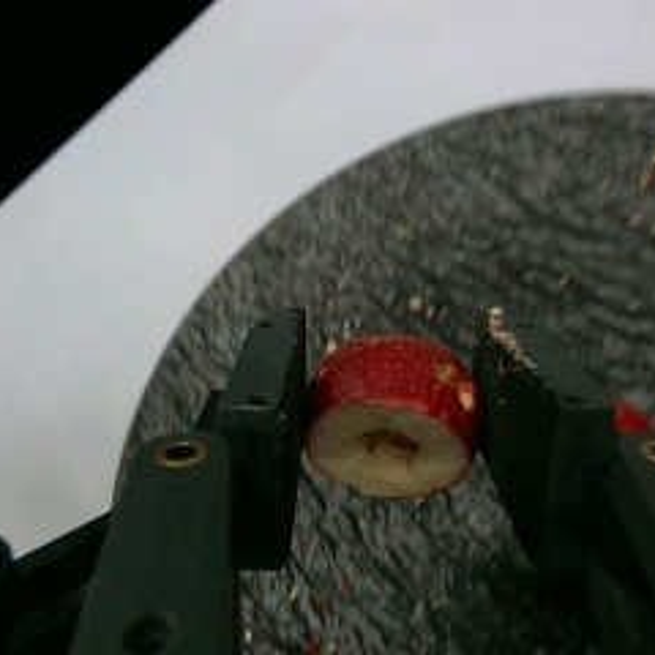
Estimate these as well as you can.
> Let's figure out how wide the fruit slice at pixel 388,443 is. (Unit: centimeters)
2.7 centimeters
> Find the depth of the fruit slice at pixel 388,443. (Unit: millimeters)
100 millimeters
